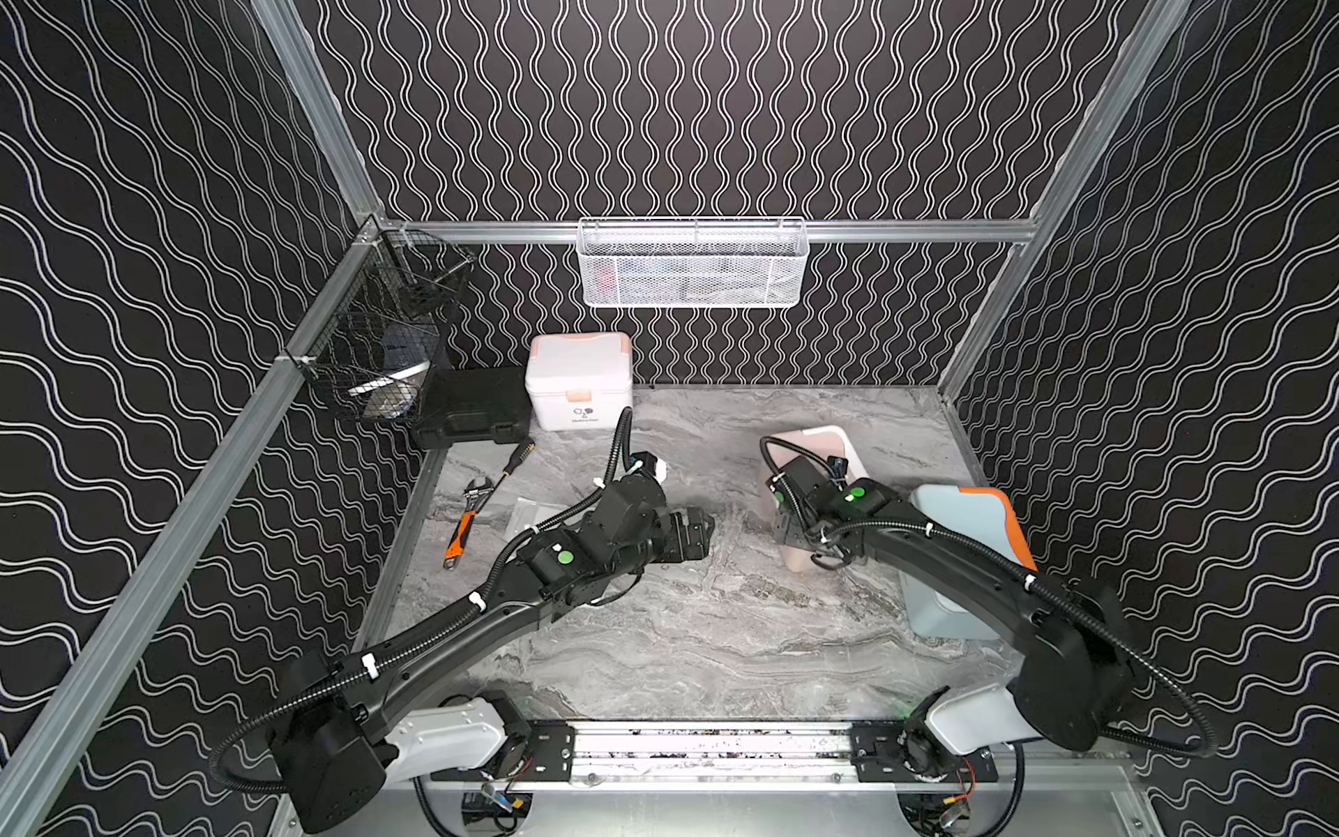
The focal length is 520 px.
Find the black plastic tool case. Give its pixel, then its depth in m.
(454, 409), 1.106 m
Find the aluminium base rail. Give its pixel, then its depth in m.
(552, 753), 0.756 m
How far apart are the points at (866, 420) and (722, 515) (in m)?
0.420
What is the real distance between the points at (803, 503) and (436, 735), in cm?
47.9
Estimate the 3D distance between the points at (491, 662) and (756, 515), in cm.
53.1
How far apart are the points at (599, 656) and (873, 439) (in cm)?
72.0
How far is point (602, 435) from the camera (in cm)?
114.2
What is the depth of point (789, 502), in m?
0.658
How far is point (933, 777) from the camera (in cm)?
68.0
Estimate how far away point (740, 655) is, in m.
0.852
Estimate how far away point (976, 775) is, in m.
0.726
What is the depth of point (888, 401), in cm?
121.3
